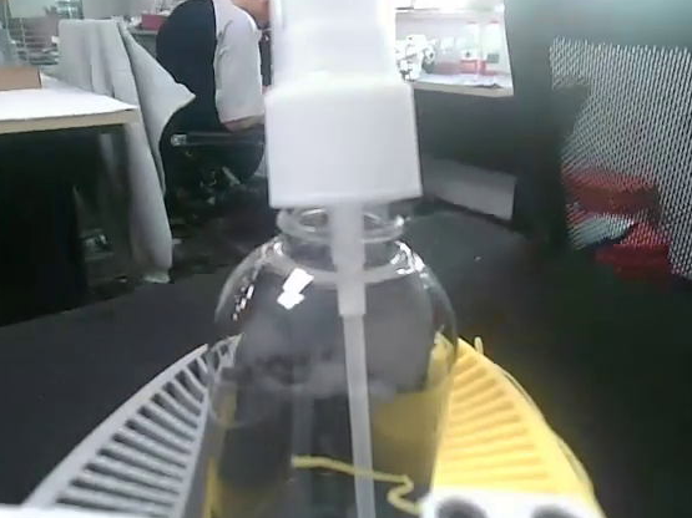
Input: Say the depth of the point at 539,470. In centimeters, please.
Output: 9 centimeters.
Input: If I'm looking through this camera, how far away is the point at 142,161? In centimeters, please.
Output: 132 centimeters.
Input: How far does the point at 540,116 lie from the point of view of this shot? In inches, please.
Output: 17 inches.
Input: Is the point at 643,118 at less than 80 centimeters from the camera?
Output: Yes.
